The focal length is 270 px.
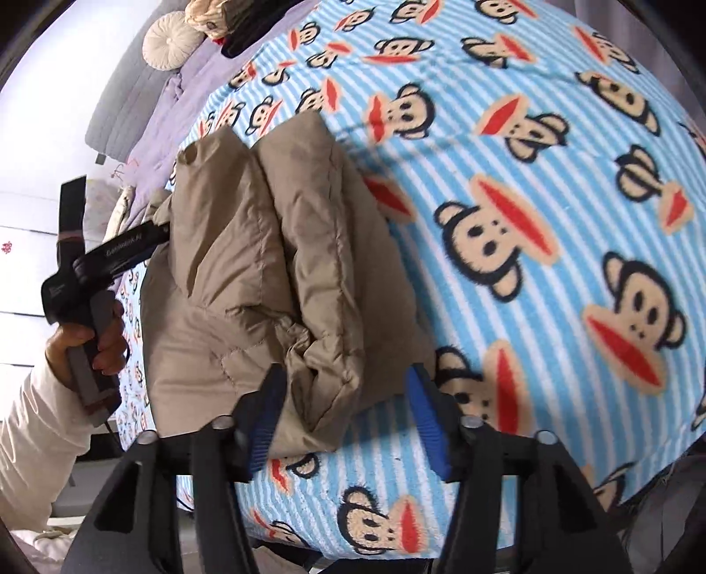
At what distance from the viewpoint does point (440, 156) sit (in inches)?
7.34

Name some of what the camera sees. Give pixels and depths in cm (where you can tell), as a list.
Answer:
- round cushion (165, 46)
- blanket (529, 176): 14.9 cm
- jacket (247, 247)

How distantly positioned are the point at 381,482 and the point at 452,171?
24.9 centimetres

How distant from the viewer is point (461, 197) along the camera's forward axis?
0.178 meters

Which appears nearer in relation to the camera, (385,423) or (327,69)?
(385,423)

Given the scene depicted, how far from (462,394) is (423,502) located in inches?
3.53

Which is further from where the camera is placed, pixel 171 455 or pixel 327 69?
pixel 327 69

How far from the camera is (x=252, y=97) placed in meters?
0.349

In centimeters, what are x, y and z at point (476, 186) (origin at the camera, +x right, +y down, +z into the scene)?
(9.7, -8.5, 17.2)

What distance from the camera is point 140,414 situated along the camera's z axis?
1.892 ft

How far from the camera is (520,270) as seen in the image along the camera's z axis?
0.500 ft

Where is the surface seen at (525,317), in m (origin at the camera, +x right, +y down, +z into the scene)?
(0.116, 0.010, 0.148)

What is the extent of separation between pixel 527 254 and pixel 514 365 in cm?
7.4

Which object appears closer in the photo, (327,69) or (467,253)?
(467,253)

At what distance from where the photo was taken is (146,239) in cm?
19.1

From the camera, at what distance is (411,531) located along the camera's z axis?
156 mm

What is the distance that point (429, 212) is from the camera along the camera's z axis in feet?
0.627

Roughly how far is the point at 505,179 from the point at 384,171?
0.102m
